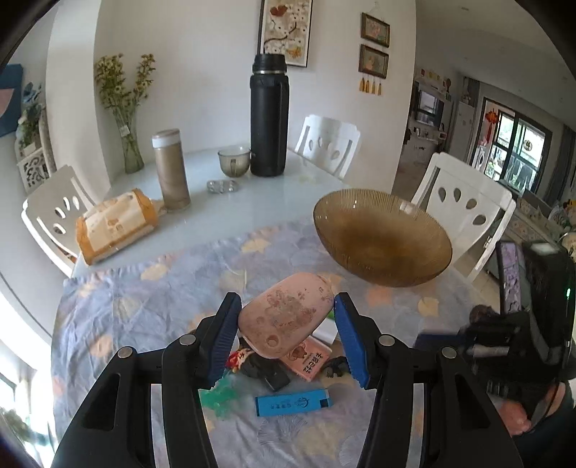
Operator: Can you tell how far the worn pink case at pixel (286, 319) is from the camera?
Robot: 109 mm.
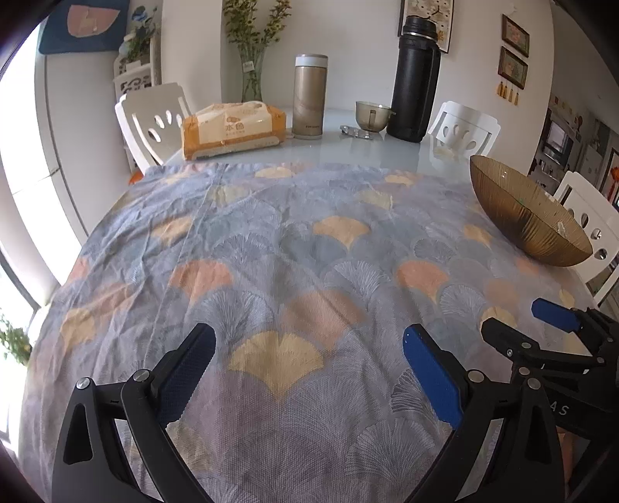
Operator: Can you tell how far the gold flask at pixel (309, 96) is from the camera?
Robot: 411 mm.
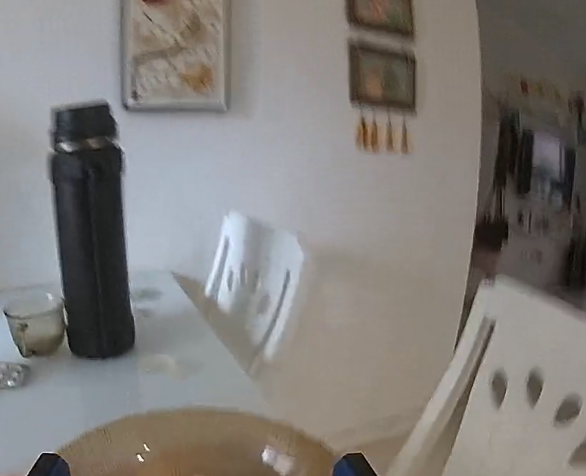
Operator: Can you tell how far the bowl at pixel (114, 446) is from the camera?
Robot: 341 mm.
